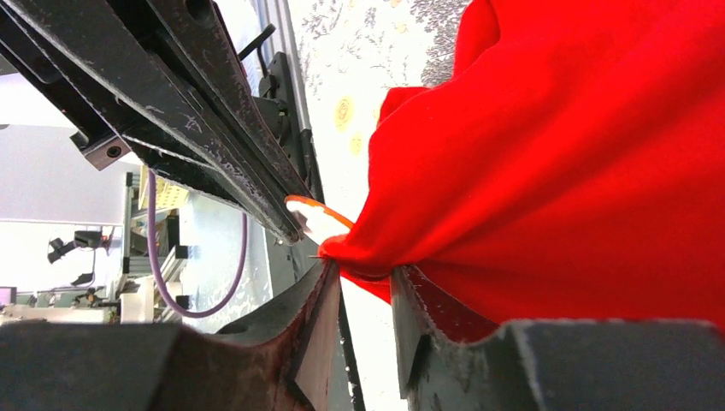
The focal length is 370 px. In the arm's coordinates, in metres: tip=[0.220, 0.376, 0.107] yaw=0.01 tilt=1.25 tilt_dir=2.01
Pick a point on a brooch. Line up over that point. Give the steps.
Brooch: at (321, 210)
Spot straight below the gripper: (501, 258)
Offset right in the picture ≈ 0.012 m, ignoring height (the point only appears left of the landing spot because of the viewpoint)
Offset up in the picture ≈ 0.014 m
Picture right, in the arm's axes = (cos(yaw), sin(yaw)) = (cos(0.01), sin(0.01)) = (1.000, 0.010)
Picture up, in the arm's axes = (-sin(yaw), cos(yaw)) = (-0.010, 1.000)
Move = offset right * picture right + offset up * picture up = 0.012 * (1.000, 0.010) + 0.014 * (-0.010, 1.000) = (0.012, 0.014) m
Target = tip + move = (0.220, 0.376) + (0.012, 0.014) = (0.232, 0.390) m
Length of the move = sqrt(0.012^2 + 0.014^2) = 0.018 m
Lined up already (within 0.02 m)? 0.018 < 0.02, so yes
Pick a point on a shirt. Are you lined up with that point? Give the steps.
Shirt: at (556, 171)
Spot straight below the gripper: (501, 258)
Offset right in the picture ≈ 0.056 m
Offset up in the picture ≈ 0.030 m
Picture right, in the arm's axes = (cos(yaw), sin(yaw)) = (cos(0.01), sin(0.01)) = (1.000, 0.010)
Picture up, in the arm's axes = (-sin(yaw), cos(yaw)) = (-0.010, 1.000)
Move = offset right * picture right + offset up * picture up = 0.056 * (1.000, 0.010) + 0.030 * (-0.010, 1.000) = (0.056, 0.031) m
Target = tip + move = (0.220, 0.376) + (0.056, 0.031) = (0.276, 0.407) m
Length of the move = sqrt(0.056^2 + 0.031^2) = 0.064 m
Lined up (within 0.02 m)? 0.064 >= 0.02, so no
